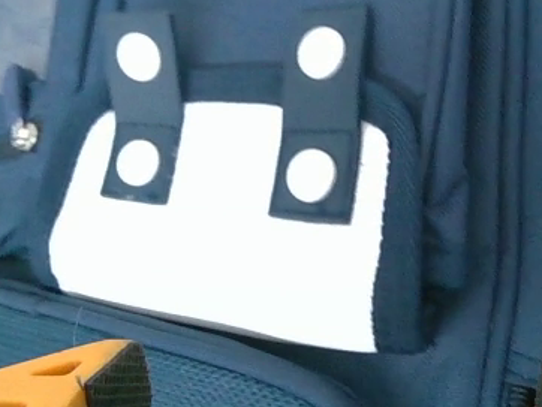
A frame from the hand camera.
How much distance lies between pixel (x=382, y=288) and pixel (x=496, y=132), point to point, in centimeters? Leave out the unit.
4.8

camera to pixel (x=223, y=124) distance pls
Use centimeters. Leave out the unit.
17.4

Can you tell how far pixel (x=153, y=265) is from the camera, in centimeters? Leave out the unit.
17.8

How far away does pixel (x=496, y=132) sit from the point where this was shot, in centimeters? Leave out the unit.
14.1

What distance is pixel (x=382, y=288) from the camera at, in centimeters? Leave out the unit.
13.8

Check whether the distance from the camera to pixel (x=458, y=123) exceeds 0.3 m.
No.

